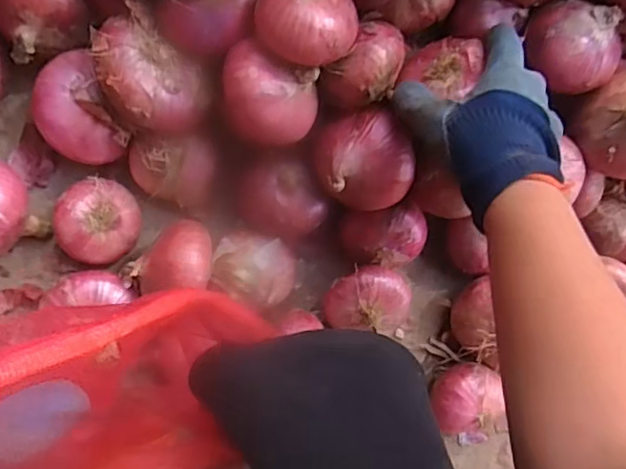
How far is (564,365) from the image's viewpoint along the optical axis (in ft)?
1.023

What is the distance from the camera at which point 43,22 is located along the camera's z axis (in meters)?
0.478

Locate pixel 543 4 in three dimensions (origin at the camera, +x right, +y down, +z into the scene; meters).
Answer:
(0.188, -0.188, 0.489)

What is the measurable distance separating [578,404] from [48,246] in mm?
456

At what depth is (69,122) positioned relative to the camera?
0.485m

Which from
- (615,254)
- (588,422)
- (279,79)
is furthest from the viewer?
(615,254)

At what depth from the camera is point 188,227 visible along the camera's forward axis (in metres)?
0.511

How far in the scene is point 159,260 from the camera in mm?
493

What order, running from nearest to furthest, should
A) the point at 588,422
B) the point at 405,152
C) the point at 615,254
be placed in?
the point at 588,422
the point at 405,152
the point at 615,254

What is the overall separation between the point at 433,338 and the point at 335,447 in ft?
1.286

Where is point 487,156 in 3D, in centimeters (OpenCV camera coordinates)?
(11.0, -4.9, 37.6)

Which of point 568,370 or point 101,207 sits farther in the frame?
point 101,207

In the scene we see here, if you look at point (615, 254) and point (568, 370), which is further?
point (615, 254)

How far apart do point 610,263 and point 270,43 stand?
38.9cm

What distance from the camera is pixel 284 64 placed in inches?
17.43

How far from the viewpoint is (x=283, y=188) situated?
1.698 feet

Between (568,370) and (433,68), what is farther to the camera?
(433,68)

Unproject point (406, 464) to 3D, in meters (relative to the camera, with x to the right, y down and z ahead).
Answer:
(0.036, 0.088, 0.224)

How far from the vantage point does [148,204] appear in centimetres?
57.0

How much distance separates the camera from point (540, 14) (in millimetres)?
491

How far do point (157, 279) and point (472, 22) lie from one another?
0.339 m

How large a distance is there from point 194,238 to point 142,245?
0.081 m

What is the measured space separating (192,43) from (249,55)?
0.053 metres
